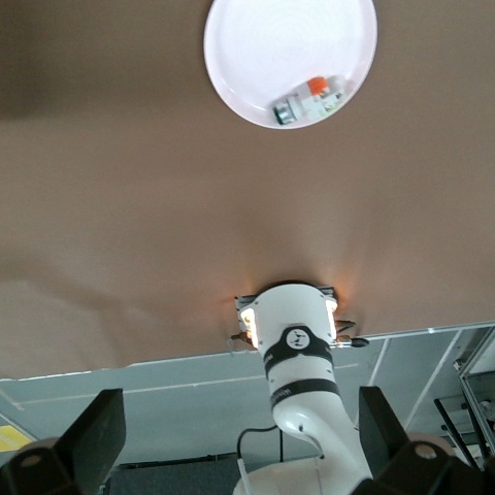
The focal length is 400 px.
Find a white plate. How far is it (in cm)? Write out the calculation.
Location: (264, 45)
Endpoints: (206, 64), (370, 64)
Span in pixels = 370 − 206 = 164 px
True span ≈ 18.6 cm
Depth = focal length × true span ÷ span in pixels = 400 × 18.6 ÷ 164 = 45.4 cm
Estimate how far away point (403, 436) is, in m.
0.115
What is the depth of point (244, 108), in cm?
47.7
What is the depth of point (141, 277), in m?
0.688
